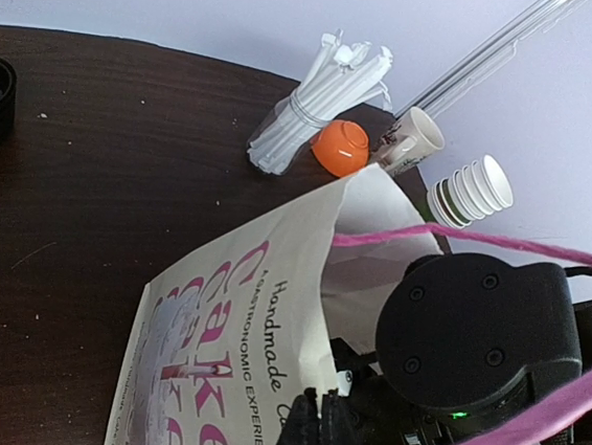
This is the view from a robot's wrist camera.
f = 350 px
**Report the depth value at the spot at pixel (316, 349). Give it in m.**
About 0.113 m.

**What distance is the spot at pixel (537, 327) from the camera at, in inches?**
About 3.3 in.

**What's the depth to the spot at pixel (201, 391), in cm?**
About 14.8 cm.

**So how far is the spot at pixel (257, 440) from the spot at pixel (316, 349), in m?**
About 0.042 m.

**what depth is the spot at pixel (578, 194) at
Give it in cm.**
About 52.7 cm.

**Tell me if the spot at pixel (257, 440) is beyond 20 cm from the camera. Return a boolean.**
False

